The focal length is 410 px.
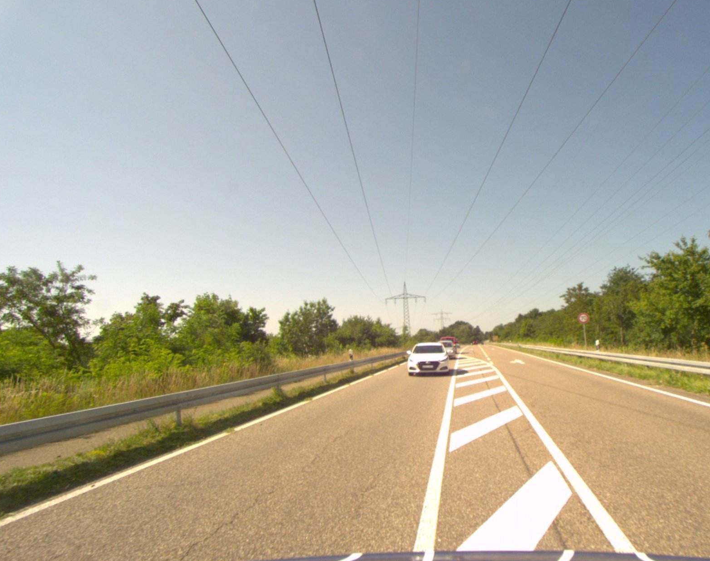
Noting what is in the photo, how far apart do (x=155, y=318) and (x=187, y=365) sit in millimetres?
2417

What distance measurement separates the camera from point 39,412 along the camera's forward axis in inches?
357

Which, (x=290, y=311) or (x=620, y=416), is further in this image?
(x=290, y=311)

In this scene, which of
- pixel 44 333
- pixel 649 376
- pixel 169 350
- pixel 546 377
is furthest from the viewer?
pixel 44 333

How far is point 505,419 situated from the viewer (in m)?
7.82

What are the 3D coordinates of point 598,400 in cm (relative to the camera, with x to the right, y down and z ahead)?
(606, 291, 899)

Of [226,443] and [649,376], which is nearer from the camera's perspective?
[226,443]

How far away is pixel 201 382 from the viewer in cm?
1638

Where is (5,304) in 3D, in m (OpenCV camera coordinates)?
(-15.30, 1.36, 21.86)

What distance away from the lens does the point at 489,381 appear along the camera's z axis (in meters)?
14.6

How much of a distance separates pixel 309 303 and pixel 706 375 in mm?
43297

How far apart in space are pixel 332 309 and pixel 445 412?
43168 millimetres

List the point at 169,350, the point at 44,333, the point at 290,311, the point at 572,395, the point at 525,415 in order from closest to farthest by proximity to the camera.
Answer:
1. the point at 525,415
2. the point at 572,395
3. the point at 169,350
4. the point at 44,333
5. the point at 290,311

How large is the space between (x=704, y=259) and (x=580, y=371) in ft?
30.0

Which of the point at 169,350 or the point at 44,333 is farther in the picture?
the point at 44,333

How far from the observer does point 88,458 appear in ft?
23.0

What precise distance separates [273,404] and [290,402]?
69 centimetres

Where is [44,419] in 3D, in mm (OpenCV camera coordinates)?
(-5970, 2825, 9059)

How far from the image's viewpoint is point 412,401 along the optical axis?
10.9m

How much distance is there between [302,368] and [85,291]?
10947 millimetres

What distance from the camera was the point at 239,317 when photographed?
3477cm

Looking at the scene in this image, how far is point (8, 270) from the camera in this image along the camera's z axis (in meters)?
21.3

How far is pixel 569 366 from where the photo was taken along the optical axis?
19174mm
